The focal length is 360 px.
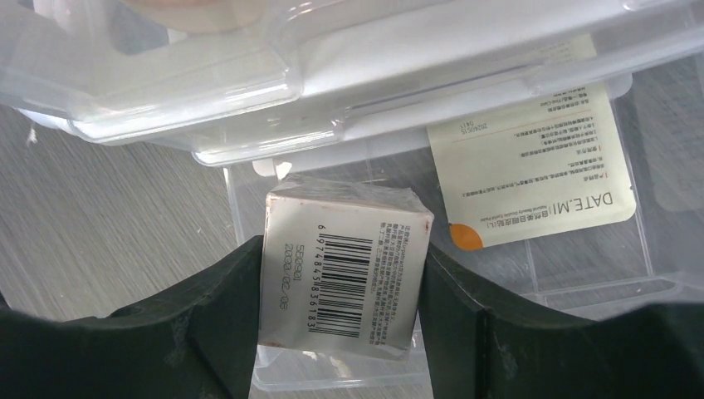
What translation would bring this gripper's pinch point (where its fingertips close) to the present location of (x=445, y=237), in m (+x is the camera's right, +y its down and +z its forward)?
(0.064, 0.003, 0.073)

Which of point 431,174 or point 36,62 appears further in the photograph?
point 431,174

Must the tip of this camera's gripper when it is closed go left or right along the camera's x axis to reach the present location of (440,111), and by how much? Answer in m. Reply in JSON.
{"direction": "right", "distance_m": 0.042}

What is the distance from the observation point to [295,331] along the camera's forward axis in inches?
5.01

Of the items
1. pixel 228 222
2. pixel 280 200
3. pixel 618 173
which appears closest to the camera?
pixel 280 200

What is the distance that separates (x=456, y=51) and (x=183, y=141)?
11.0 cm

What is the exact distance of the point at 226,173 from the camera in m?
0.251

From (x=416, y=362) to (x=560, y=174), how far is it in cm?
14.2

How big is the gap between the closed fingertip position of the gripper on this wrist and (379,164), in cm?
9.6

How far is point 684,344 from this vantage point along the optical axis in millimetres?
34

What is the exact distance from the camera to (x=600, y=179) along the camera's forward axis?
195 millimetres

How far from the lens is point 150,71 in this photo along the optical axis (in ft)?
0.352

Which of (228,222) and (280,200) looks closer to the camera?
(280,200)

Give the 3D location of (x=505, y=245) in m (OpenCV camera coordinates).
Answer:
(0.095, 0.025, 0.216)

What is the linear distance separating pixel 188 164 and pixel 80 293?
0.441ft

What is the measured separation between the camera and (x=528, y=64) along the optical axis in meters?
0.126

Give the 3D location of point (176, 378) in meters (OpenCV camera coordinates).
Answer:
(-0.033, 0.033, 0.068)

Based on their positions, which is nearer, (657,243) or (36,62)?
(36,62)

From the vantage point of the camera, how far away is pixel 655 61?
14.3 centimetres

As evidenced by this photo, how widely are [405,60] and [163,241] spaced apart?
0.761 feet

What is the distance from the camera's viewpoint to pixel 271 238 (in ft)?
0.399

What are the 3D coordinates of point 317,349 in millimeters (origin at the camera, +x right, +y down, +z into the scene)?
(-11, 52, 128)

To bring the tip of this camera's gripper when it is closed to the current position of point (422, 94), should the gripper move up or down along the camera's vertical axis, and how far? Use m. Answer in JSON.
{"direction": "up", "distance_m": 0.058}

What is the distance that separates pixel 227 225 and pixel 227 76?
0.167m

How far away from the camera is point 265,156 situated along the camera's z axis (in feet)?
0.578

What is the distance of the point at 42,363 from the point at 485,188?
0.202 meters

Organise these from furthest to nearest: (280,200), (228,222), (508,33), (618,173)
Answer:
(228,222), (618,173), (280,200), (508,33)
